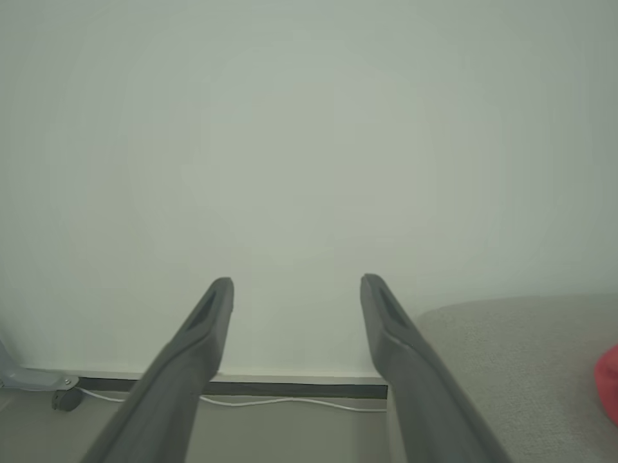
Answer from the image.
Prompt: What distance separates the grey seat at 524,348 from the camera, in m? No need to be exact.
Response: I'd say 0.34 metres.

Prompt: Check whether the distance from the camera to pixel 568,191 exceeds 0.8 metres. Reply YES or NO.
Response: NO.

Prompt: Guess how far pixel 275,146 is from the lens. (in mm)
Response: Maybe 537 millimetres.

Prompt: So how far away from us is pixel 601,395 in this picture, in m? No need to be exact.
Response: 0.25 metres or so.

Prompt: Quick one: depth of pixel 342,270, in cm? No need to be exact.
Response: Roughly 61 centimetres from the viewpoint.

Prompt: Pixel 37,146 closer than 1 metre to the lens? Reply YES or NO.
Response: YES.

